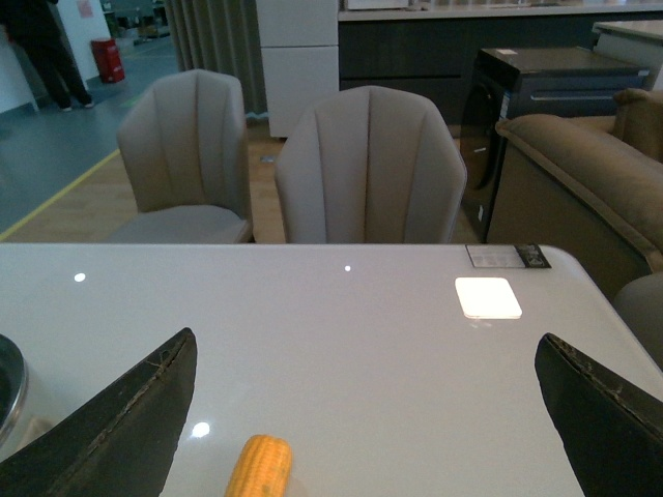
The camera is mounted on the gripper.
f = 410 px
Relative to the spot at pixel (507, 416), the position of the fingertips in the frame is higher.
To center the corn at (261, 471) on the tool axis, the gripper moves 7.0 centimeters left and 27.9 centimeters down.
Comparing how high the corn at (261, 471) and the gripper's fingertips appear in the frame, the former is lower.
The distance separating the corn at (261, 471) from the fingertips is 32.0 centimeters.
